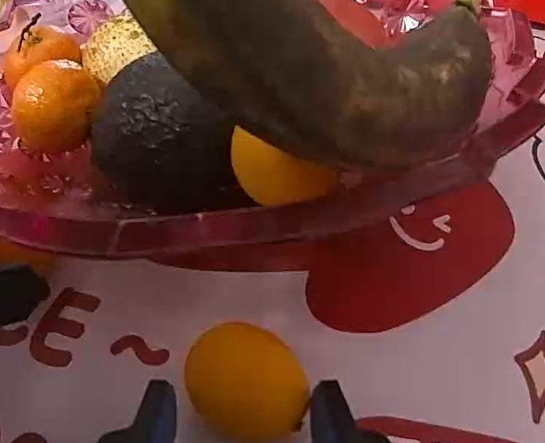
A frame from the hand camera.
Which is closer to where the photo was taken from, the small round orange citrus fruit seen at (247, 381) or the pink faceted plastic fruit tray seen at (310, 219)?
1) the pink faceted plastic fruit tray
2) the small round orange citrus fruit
1
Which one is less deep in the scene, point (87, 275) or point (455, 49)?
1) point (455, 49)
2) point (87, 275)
1
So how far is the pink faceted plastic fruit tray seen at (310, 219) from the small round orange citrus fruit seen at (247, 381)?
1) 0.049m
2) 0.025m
1
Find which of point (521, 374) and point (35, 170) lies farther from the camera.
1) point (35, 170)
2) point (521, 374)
1
